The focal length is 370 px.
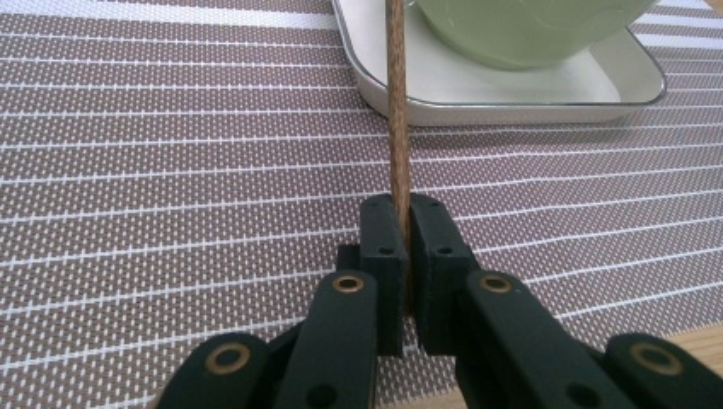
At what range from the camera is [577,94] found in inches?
6.98

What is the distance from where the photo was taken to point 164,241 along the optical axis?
0.106 meters

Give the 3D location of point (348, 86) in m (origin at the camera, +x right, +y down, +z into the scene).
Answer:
(-0.006, -0.049, 0.152)

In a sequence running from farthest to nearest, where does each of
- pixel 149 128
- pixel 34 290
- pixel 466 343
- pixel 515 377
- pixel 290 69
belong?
pixel 290 69 → pixel 149 128 → pixel 34 290 → pixel 466 343 → pixel 515 377

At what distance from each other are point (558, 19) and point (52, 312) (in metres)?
0.182

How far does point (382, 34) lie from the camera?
170mm

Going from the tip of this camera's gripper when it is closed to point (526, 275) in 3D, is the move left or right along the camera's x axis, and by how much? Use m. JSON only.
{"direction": "right", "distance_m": 0.046}

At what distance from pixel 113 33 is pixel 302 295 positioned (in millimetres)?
127

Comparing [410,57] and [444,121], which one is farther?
[410,57]

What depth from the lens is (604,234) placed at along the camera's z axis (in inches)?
5.51

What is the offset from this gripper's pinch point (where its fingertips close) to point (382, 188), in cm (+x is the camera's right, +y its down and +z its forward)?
(-0.2, -1.3, 1.7)

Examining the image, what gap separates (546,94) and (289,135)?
122 millimetres

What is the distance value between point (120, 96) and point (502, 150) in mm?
144

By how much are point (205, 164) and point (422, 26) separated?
123 millimetres

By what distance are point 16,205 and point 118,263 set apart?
0.113ft

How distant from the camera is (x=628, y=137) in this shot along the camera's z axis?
0.173 m

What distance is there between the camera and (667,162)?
0.170 metres

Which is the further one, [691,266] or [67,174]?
[691,266]

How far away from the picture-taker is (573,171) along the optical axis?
15.4cm

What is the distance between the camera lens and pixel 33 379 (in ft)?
0.278

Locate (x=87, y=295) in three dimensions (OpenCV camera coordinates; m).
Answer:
(-0.071, 0.024, 0.095)

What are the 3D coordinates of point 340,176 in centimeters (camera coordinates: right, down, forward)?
(-0.8, -1.0, 12.9)

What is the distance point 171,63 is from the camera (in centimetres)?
14.0

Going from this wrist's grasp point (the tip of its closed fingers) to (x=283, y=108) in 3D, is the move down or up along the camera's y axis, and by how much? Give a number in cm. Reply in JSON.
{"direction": "up", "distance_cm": 4.4}

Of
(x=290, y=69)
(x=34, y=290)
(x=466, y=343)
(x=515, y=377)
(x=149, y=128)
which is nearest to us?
(x=515, y=377)

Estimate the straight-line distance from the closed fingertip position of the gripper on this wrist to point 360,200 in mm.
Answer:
18

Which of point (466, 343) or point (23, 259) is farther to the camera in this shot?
point (23, 259)
